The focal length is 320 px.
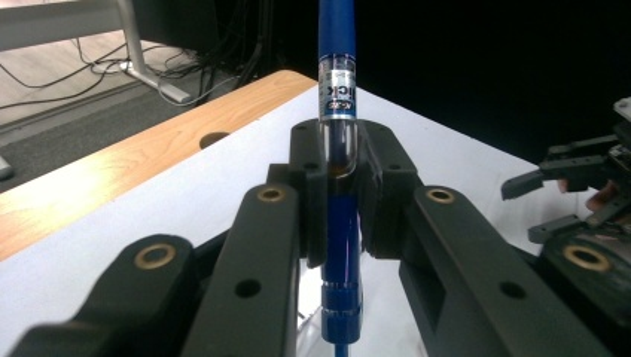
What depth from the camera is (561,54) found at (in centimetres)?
79.8

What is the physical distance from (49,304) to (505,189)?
39.8 centimetres

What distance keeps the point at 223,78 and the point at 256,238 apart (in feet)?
6.25

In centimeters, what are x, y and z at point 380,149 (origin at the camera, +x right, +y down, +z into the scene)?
(1.8, -0.8, 9.2)

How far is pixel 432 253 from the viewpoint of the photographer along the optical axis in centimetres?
6.7

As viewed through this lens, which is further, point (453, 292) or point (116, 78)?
point (116, 78)

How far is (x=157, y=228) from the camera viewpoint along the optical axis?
0.28 meters

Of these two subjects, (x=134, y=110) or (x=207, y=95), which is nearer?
(x=134, y=110)

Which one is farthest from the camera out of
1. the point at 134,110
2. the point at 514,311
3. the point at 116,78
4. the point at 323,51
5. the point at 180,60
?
the point at 180,60

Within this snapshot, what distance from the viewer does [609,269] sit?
59 mm

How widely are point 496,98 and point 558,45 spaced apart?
0.18 m

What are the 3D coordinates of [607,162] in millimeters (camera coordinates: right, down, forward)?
(269, -15, 295)

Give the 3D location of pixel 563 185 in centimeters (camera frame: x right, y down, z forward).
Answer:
(26.0, 0.7, 33.7)

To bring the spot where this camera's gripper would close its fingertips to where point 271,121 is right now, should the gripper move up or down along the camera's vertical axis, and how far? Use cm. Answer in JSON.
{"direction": "up", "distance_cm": 7.2}

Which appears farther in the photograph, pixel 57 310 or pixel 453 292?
pixel 57 310

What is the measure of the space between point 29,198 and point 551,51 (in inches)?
41.60

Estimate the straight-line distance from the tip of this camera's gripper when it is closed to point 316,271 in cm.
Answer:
18.3

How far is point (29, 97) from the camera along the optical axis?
55.51 inches

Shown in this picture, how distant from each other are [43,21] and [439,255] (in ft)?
5.64

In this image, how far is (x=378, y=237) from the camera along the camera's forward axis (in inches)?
3.46

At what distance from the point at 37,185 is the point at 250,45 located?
1.41 metres

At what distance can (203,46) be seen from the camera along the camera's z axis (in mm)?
1725

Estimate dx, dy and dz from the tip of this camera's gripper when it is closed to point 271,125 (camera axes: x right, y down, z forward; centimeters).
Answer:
(-6.2, -6.4, 31.3)

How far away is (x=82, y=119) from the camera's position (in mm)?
1372

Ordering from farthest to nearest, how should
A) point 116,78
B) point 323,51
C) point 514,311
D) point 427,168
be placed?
point 116,78, point 427,168, point 323,51, point 514,311

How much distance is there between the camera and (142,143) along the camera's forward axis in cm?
39.1

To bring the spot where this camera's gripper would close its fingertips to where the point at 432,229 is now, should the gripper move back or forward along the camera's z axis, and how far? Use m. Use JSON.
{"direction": "back", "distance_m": 0.040}
